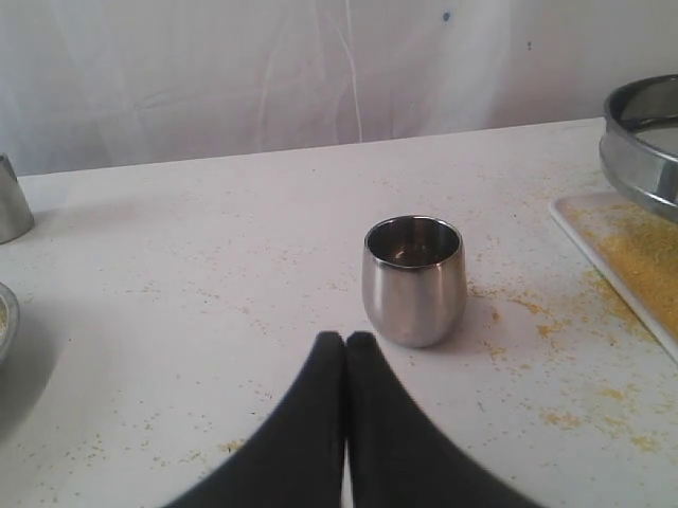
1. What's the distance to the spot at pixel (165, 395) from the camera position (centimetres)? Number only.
35
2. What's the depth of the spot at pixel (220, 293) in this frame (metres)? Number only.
0.44
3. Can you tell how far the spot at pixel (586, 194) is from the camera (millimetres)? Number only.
550
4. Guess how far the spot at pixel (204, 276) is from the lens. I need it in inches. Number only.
18
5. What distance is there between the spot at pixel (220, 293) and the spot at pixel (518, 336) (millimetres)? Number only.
239
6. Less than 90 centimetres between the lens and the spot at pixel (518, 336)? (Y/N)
Y.
